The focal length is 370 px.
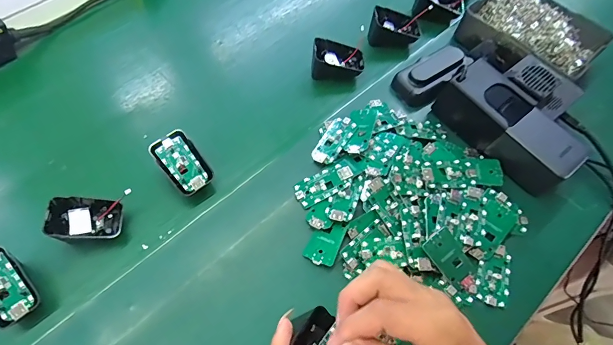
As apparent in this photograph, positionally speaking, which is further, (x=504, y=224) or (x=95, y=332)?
(x=504, y=224)

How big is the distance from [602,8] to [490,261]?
1.608ft

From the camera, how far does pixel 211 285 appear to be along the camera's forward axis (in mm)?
347

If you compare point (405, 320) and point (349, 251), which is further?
point (349, 251)

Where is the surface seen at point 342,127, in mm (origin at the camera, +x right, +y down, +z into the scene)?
(40, -52, 443)

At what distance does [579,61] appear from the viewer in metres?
0.520

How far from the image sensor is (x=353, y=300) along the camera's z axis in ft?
0.829

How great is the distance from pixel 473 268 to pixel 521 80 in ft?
0.723

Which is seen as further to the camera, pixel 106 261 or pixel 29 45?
pixel 29 45

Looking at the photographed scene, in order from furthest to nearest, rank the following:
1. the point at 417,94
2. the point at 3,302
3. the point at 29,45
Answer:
the point at 29,45, the point at 417,94, the point at 3,302

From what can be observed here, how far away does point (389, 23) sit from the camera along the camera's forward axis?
0.538m

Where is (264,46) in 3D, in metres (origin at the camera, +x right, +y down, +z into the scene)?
(-0.061, -0.179, 0.541)

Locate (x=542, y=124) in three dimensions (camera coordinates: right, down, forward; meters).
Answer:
(0.254, -0.050, 0.426)

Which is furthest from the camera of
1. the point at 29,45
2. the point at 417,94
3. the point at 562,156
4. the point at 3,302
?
the point at 29,45

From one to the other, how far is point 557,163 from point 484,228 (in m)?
0.097

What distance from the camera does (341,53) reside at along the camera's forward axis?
50.5cm

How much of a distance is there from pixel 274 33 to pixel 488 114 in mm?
309

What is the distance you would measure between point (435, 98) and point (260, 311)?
323 mm

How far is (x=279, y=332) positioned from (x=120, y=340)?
6.69 inches

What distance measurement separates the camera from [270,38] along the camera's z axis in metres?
0.546

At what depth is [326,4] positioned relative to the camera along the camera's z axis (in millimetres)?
589

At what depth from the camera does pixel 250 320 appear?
1.117 ft

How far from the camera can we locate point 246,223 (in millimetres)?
397
